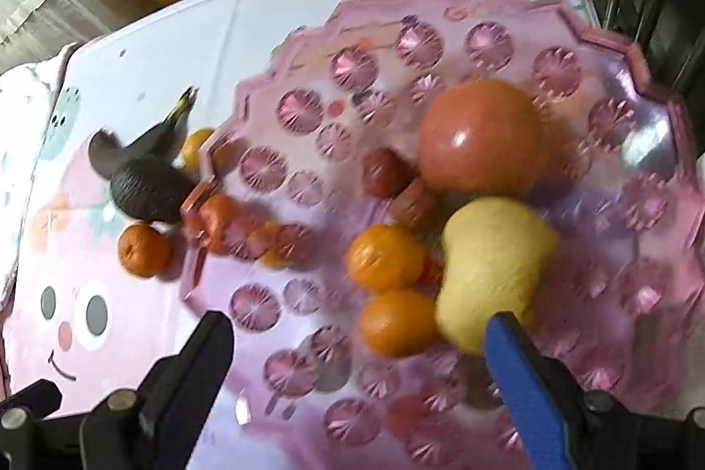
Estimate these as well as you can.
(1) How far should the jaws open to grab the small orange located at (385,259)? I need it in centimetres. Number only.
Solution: 4.3
